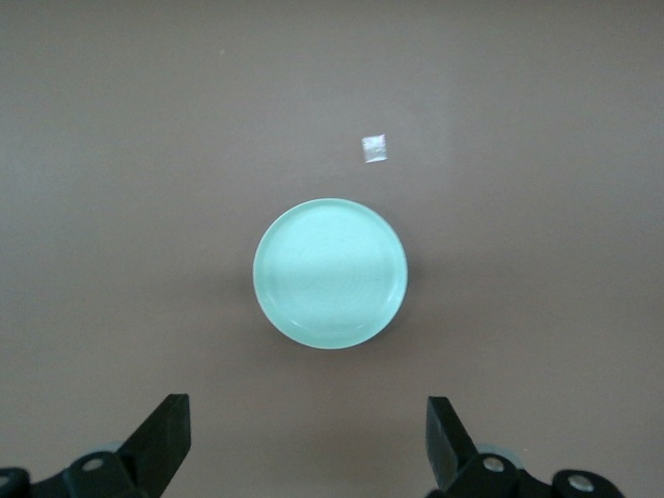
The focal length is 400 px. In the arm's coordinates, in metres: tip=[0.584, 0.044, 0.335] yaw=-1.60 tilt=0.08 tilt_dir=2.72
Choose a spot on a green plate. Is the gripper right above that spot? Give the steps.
Green plate: pixel (330, 274)
Spot straight below the gripper: (334, 260)
Offset right in the image ≈ -0.006 m
Offset up in the image ≈ -0.017 m
Image right, in the arm's axes = (cos(yaw), sin(yaw)) = (cos(-1.60), sin(-1.60)) = (-0.029, -1.000)
Image up, in the arm's axes = (-sin(yaw), cos(yaw)) = (1.000, -0.029)
Move = offset right * image right + offset up * image up = -0.006 * (-0.029, -1.000) + (-0.017) * (1.000, -0.029) = (-0.017, 0.006) m
Target = tip + move = (0.584, 0.044) + (-0.017, 0.006) = (0.567, 0.050) m
Length of the move = sqrt((-0.017)^2 + 0.006^2) = 0.018 m
Lined up (within 0.02 m)? 0.018 < 0.02, so yes
